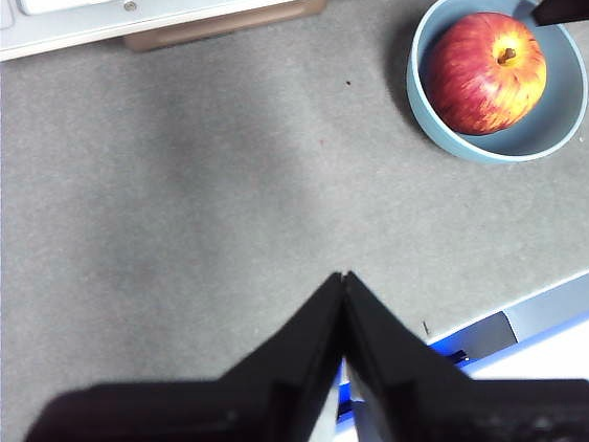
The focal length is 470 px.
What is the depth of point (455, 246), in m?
0.33
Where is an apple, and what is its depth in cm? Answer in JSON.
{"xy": [486, 65], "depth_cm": 29.0}
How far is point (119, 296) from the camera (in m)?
0.28
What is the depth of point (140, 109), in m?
0.31
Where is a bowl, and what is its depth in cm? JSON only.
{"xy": [549, 125], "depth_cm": 32.2}
